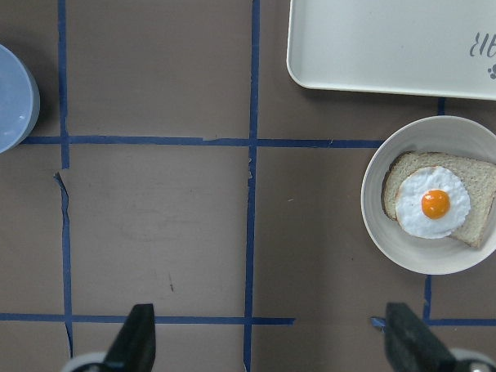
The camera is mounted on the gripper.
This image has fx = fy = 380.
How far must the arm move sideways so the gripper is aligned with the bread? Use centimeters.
Right 29.0 cm

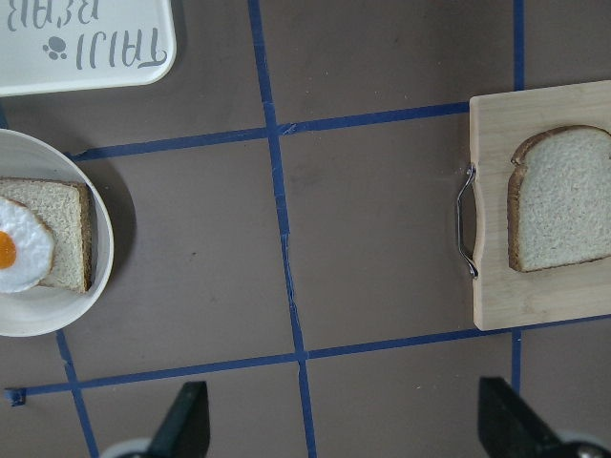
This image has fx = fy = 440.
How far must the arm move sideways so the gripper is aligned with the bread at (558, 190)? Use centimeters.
Right 22.6 cm

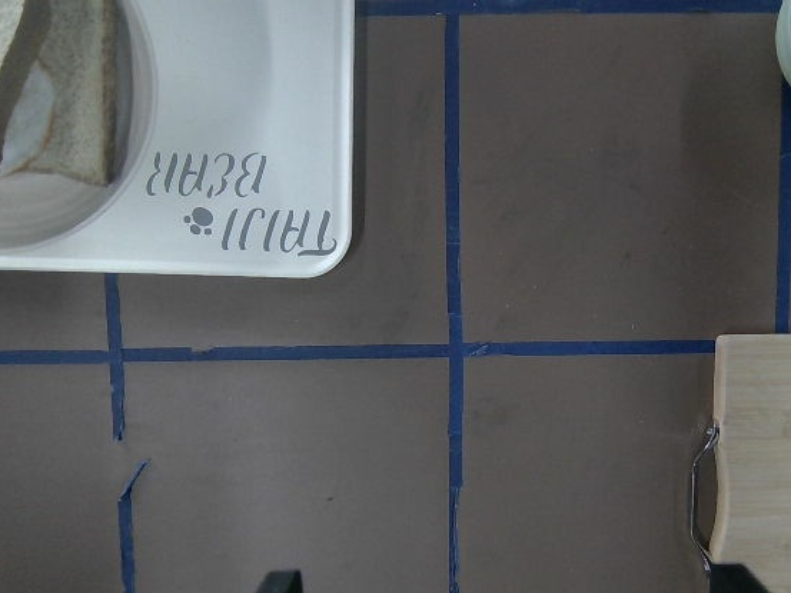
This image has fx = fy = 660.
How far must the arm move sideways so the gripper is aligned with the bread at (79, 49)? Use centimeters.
Left 24.2 cm

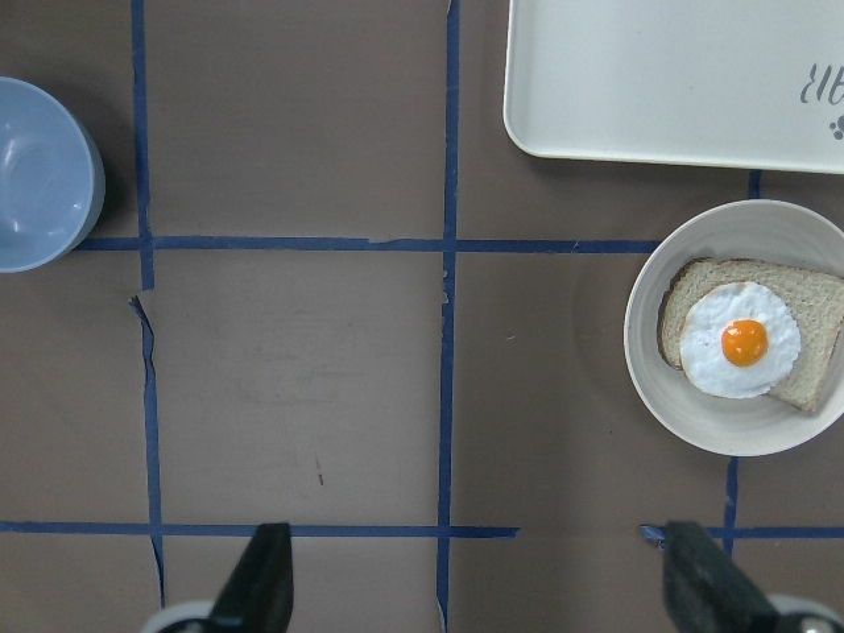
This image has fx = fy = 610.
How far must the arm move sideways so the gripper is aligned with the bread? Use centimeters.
Right 28.9 cm

